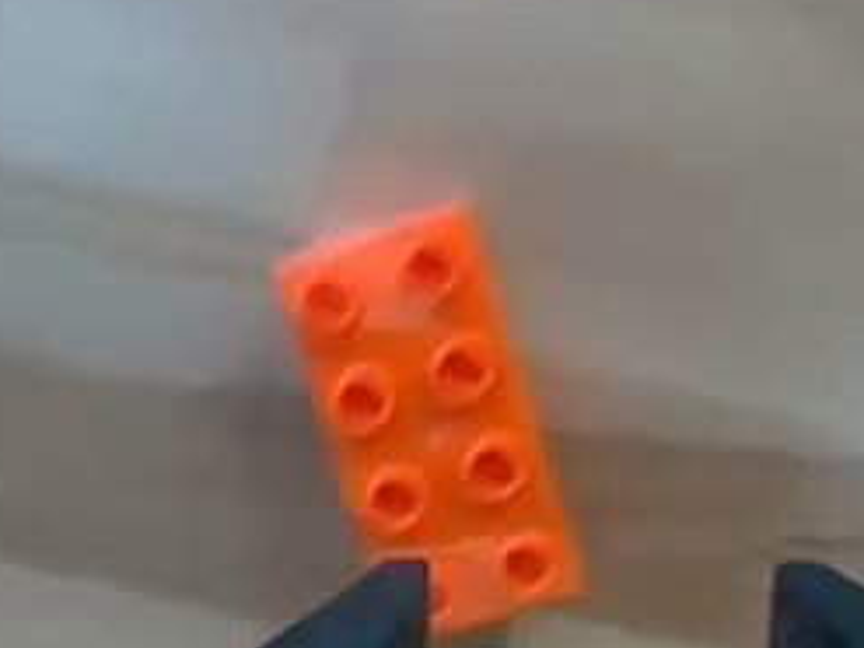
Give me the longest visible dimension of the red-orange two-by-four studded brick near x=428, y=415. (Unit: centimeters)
6.3 cm
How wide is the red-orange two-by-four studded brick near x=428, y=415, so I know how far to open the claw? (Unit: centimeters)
3.1 cm
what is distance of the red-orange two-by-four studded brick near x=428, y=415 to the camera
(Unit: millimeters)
173 mm
